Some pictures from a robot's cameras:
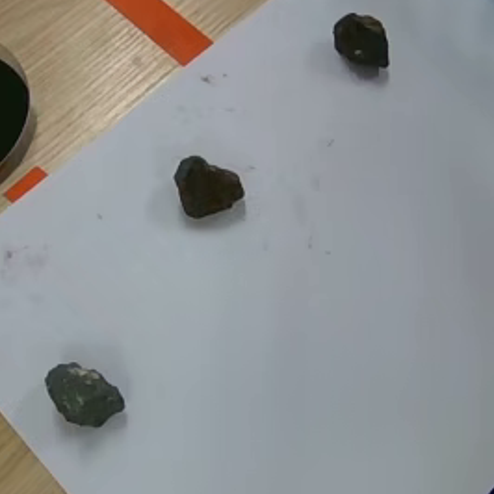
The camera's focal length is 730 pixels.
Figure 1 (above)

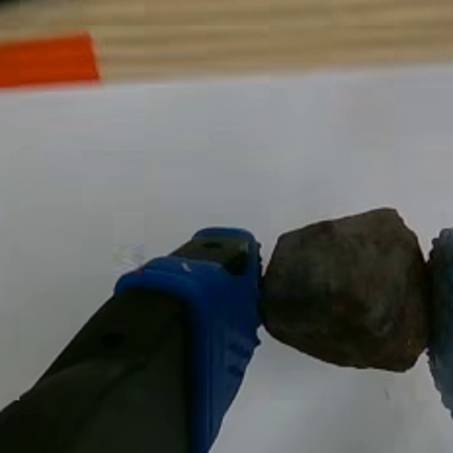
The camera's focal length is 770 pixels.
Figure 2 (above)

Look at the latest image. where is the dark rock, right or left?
right
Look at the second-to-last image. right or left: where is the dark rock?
left
